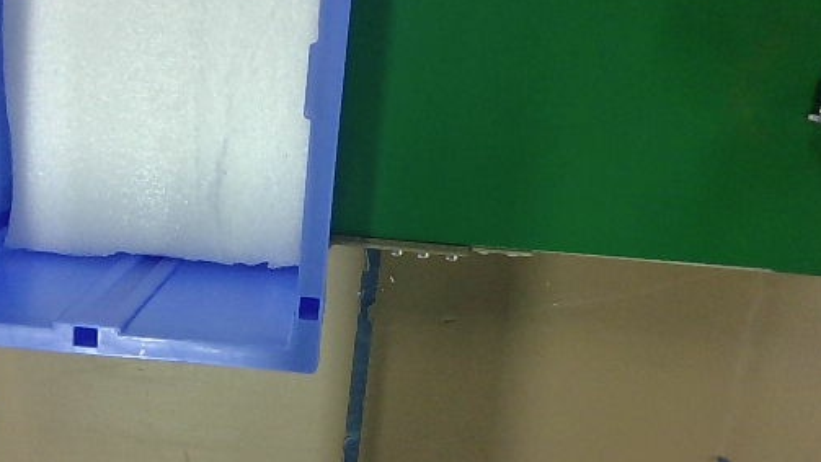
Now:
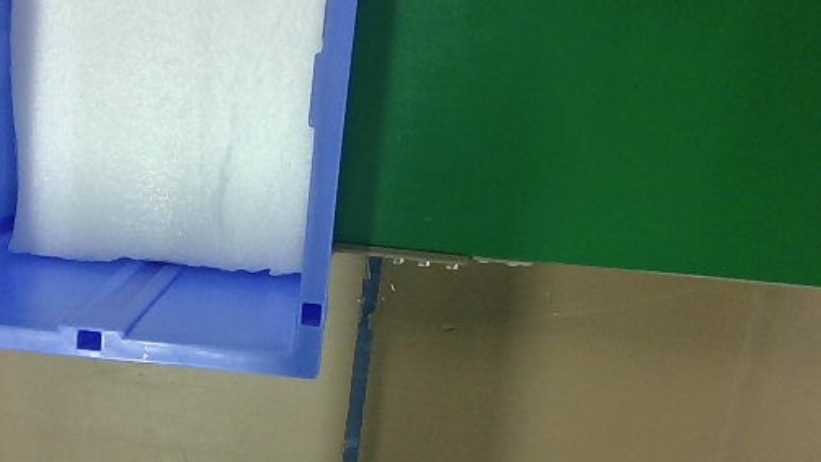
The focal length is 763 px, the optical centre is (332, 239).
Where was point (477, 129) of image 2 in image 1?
[475, 119]
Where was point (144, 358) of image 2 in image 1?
[142, 354]
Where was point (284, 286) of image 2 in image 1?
[282, 279]
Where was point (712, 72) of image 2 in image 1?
[713, 58]
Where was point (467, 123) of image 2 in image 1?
[465, 112]
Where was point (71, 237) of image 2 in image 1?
[66, 232]
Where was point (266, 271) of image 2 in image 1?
[264, 265]
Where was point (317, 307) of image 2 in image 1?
[315, 301]
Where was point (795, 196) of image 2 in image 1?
[798, 183]
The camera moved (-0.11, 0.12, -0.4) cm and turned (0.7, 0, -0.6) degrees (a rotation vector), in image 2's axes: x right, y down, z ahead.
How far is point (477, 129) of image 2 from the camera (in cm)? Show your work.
Same point in image 1: (475, 119)
Lens distortion: small
Without the rotation = (475, 119) rotated by (-0.7, 0, 0.6) degrees = (476, 130)
Disparity in x = 476 - 477 = -1 px, too small to triangulate
Depth ≈ 39.2 cm
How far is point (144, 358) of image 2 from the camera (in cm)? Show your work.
Same point in image 1: (142, 354)
Lens distortion: small
Without the rotation = (142, 354) rotated by (-0.7, 0, 0.6) degrees = (140, 362)
Disparity in x = 140 - 144 = -4 px, too small to triangulate
Depth ≈ 33.8 cm
